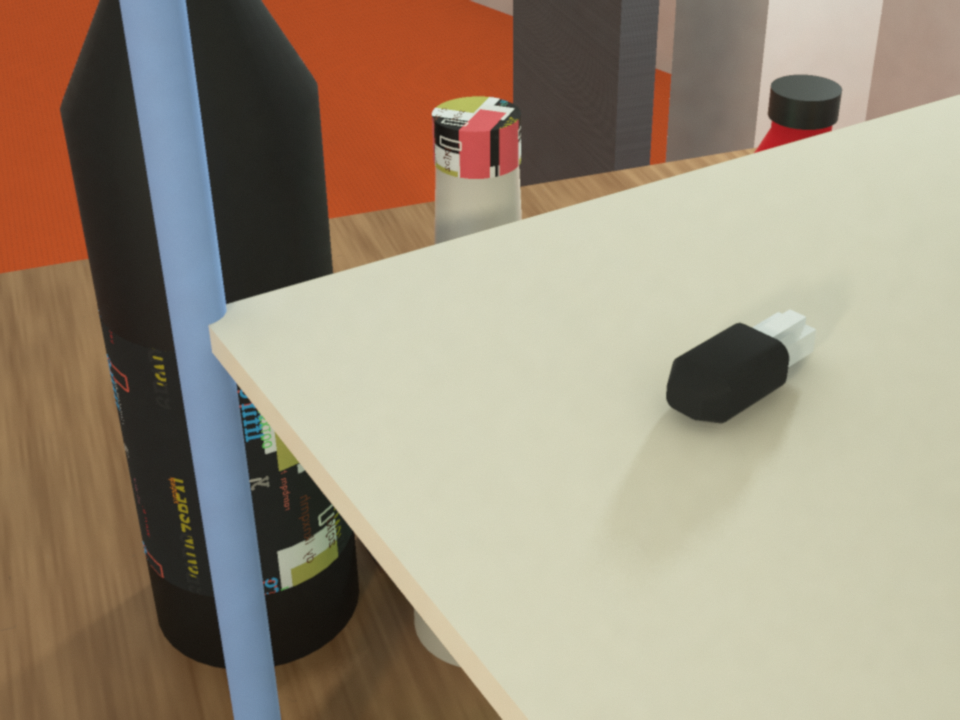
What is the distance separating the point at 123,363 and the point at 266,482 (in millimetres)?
69

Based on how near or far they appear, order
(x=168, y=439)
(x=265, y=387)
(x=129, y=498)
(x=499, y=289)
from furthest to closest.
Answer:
(x=129, y=498)
(x=168, y=439)
(x=499, y=289)
(x=265, y=387)

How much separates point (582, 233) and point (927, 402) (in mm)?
118

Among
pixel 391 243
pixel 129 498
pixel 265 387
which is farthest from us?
pixel 391 243

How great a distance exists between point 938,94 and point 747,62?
1256mm

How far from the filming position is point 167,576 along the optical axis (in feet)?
1.803

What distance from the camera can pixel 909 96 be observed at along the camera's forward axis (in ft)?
9.795

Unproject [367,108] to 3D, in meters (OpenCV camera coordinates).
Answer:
(-0.274, -0.612, 3.340)

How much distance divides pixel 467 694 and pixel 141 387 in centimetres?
18.0

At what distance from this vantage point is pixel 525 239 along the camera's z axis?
40.4 cm

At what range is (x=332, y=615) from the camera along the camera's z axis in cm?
57.3

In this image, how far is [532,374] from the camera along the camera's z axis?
0.344 metres

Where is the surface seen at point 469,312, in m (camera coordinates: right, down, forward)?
(-0.003, -0.013, 0.370)

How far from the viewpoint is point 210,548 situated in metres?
0.410

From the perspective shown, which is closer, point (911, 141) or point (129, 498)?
point (911, 141)

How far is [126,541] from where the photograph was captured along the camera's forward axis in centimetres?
63.4

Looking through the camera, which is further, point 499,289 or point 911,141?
point 911,141

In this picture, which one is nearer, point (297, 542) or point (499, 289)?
point (499, 289)

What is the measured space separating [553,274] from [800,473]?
0.105 m

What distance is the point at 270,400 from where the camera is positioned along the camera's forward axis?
336 millimetres

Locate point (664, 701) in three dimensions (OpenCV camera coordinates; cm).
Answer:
(3.4, 6.3, 25.3)

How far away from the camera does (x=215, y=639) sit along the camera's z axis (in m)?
0.557

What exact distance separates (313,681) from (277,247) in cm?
19.1
